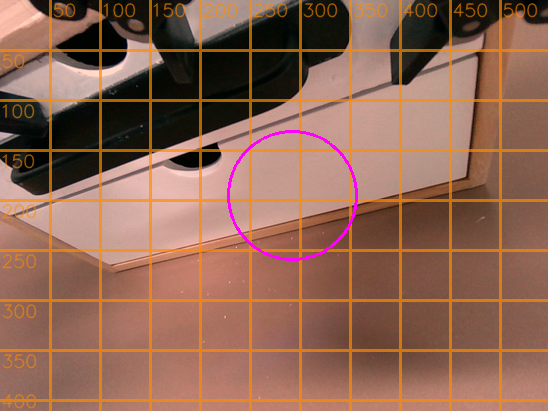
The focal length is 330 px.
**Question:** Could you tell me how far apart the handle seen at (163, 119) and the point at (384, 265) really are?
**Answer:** ~17.7 cm

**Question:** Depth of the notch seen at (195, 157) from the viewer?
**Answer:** ~21.6 cm

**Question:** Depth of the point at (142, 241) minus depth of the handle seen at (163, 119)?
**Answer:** ~15.0 cm

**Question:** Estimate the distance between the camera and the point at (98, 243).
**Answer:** ~29.6 cm

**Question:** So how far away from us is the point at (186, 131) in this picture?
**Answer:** ~15.3 cm

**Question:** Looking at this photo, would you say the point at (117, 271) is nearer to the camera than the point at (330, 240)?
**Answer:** no

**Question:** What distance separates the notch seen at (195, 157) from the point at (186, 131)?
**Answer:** ~6.4 cm

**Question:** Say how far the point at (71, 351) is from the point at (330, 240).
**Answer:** ~26.9 cm

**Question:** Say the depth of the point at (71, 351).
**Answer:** ~31.5 cm

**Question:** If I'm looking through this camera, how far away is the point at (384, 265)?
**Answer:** ~23.6 cm

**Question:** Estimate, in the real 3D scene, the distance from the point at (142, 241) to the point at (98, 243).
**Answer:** ~3.9 cm

